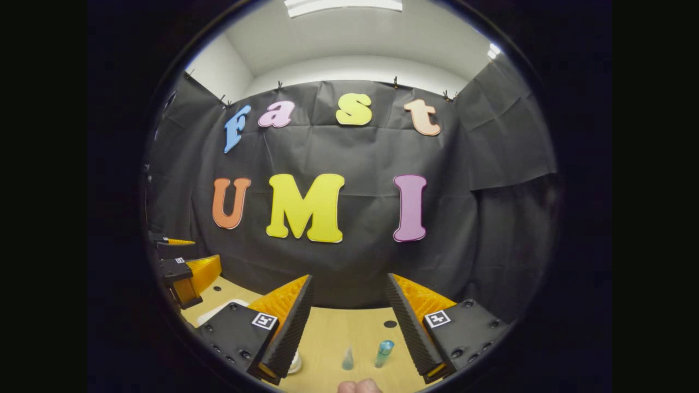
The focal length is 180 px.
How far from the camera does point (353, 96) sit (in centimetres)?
83.2

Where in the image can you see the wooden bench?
[349,327]

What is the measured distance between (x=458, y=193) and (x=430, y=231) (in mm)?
285

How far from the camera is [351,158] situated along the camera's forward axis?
800mm

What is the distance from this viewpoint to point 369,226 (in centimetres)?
76.7

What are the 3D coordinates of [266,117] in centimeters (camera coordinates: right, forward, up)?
(-48.9, 86.3, 65.5)

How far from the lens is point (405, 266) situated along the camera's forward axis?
0.77m

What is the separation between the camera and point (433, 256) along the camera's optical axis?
777 millimetres

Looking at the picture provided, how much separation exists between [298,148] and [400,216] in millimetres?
612

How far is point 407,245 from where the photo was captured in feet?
2.54

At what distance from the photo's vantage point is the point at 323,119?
83.4 cm

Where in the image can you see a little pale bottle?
[348,359]

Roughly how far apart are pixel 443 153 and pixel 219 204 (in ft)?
4.20

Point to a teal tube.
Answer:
(384, 352)

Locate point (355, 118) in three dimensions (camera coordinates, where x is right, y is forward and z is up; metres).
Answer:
(0.044, 0.821, 0.560)

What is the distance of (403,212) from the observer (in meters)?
0.76

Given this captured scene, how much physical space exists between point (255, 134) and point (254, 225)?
0.62 m
